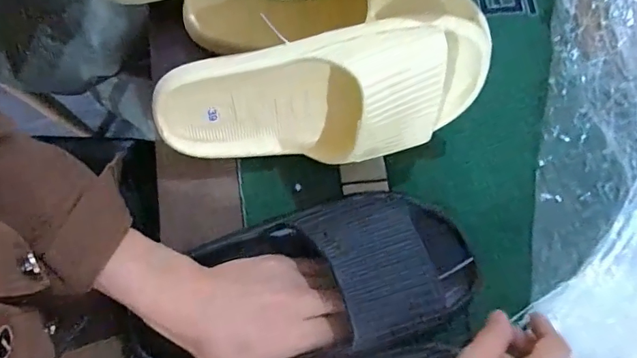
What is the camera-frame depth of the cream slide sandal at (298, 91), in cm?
34.7
